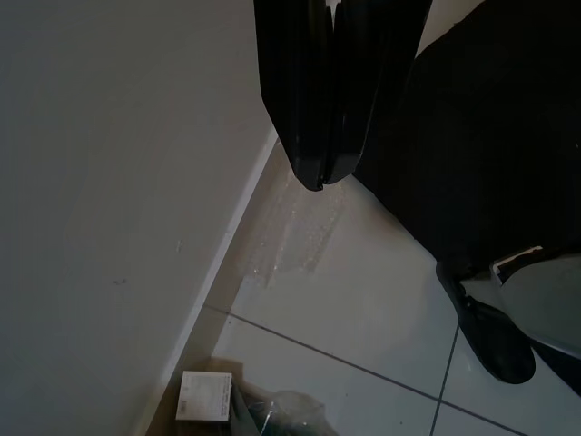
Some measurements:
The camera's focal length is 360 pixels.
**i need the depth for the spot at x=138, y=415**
20.0 inches

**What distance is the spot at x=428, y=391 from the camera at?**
21.4 inches

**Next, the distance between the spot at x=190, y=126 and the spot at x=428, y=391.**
20.4 inches

